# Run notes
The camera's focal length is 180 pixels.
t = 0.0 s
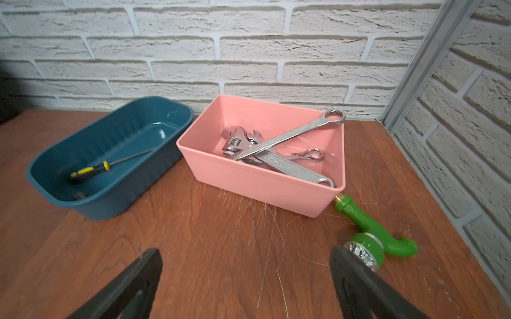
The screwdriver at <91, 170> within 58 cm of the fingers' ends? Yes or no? yes
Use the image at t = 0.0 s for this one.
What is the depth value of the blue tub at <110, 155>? 37.1 cm
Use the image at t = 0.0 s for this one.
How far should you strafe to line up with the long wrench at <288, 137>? 6.9 cm right
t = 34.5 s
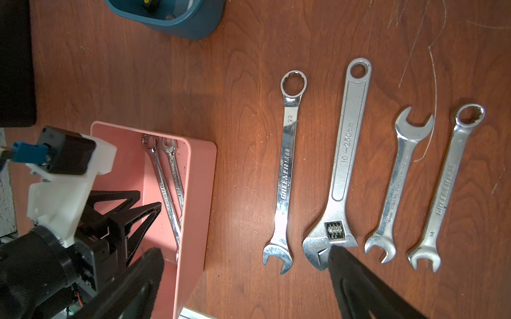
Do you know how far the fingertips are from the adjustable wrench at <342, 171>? 17.0 cm
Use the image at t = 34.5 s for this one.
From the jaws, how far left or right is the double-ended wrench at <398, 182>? 17.0 cm right
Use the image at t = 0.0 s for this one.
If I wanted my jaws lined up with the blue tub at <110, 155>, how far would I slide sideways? 29.2 cm left
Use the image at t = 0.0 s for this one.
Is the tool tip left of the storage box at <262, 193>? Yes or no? yes
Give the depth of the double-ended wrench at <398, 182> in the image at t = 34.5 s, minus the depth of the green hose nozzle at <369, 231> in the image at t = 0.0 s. -3.3 cm
